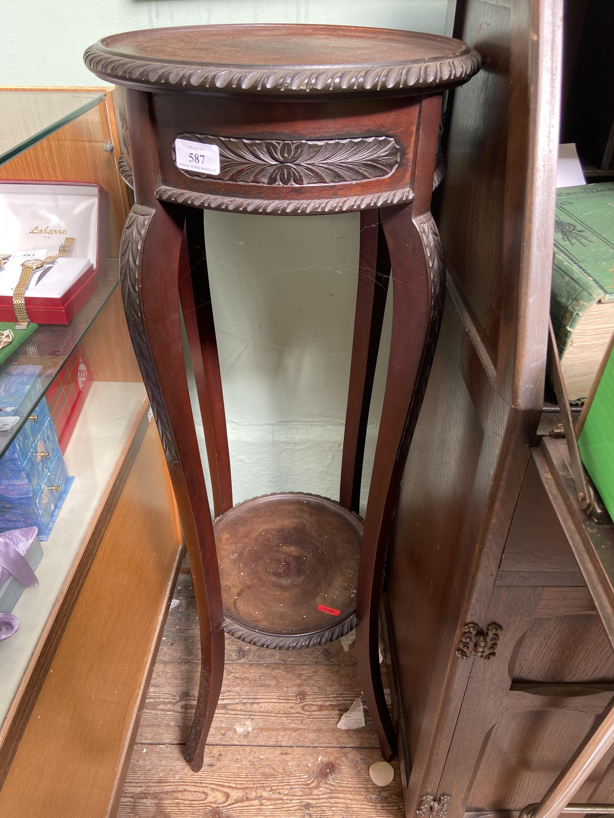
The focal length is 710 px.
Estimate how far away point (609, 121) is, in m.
0.885
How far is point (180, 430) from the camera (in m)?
0.865
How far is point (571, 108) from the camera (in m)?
0.940
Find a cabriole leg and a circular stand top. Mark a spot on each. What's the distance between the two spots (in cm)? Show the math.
Cabriole leg: pixel (400, 396), depth ≈ 84.3 cm
Circular stand top: pixel (283, 60), depth ≈ 68.0 cm
Gap across the image ≈ 34.3 cm
Depth gap = 84.3 − 68.0 = 16.3 cm
Straight-line distance = √(gap across the image² + depth gap²) = √(34.3² + 16.3²) = 38.0 cm
